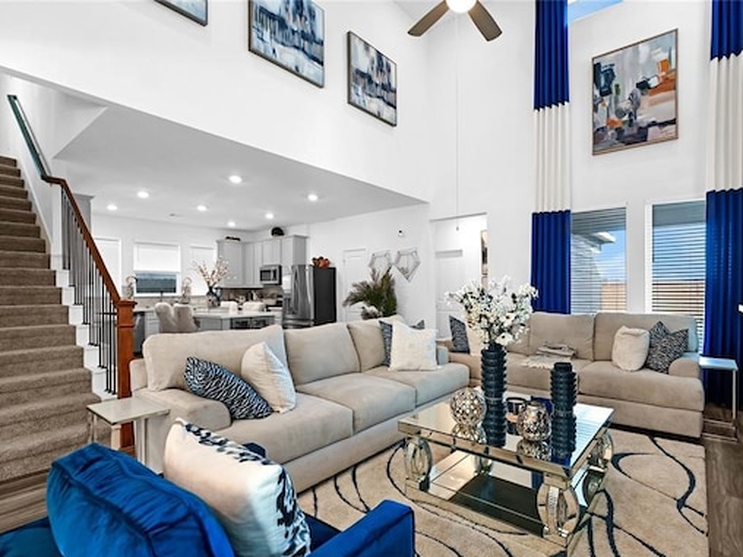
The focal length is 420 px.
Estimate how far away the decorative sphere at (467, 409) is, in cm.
233.7
